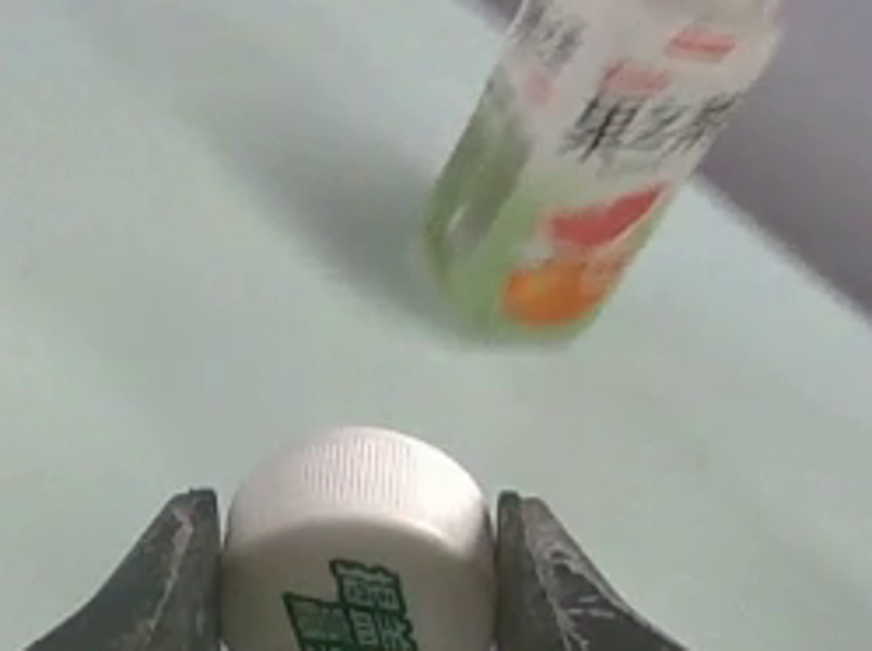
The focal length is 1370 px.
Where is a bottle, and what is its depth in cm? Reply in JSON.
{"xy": [646, 26], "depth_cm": 48.5}
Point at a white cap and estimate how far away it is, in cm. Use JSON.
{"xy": [358, 544], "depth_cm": 13.5}
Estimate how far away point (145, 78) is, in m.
0.635
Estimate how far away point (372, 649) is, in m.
0.102
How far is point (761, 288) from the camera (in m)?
0.700
